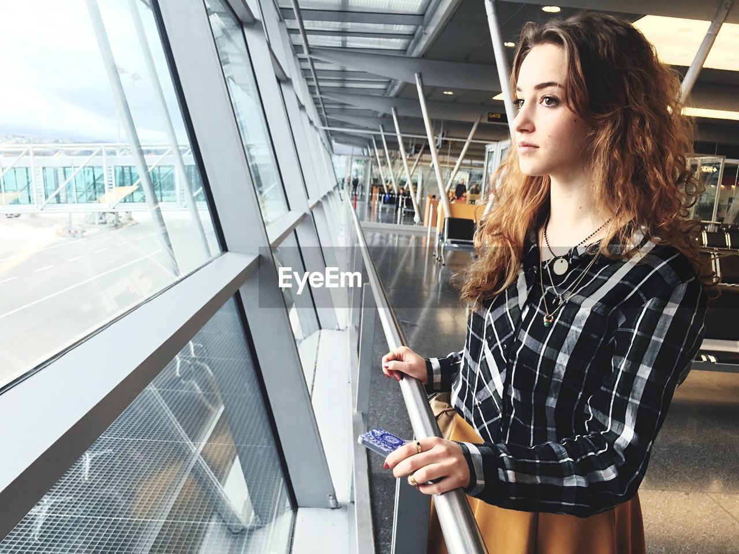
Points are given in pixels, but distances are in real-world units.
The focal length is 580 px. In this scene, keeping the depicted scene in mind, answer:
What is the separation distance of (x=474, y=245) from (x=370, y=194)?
48704mm

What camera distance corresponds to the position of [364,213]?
27047mm

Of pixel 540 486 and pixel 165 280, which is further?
pixel 165 280

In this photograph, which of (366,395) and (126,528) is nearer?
(126,528)

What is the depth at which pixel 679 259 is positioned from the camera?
0.96m

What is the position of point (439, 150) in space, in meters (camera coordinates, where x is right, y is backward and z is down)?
(3.96, -32.78, -7.18)

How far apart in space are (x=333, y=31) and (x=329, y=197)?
519 cm

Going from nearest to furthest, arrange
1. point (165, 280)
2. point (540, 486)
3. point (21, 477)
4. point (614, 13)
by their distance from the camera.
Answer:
point (21, 477)
point (540, 486)
point (165, 280)
point (614, 13)

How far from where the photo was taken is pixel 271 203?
18.7 feet

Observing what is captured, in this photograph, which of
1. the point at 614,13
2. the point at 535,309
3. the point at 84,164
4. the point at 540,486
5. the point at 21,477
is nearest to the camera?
the point at 21,477

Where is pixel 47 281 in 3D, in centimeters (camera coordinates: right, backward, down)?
(-69, -124, 1)

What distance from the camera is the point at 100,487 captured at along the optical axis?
3.60 ft

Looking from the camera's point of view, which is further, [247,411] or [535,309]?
[247,411]

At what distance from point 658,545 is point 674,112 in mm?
2192

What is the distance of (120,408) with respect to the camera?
0.99 metres

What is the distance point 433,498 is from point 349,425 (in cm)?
308

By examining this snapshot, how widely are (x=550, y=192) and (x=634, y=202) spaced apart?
0.90 ft

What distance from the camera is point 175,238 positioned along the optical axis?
228cm

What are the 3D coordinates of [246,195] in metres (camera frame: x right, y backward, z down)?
(-0.52, -2.45, -0.34)

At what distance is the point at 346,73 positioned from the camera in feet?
54.5

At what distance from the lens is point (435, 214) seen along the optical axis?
21.4 meters

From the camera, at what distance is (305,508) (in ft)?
9.02

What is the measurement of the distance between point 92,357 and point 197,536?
66 cm
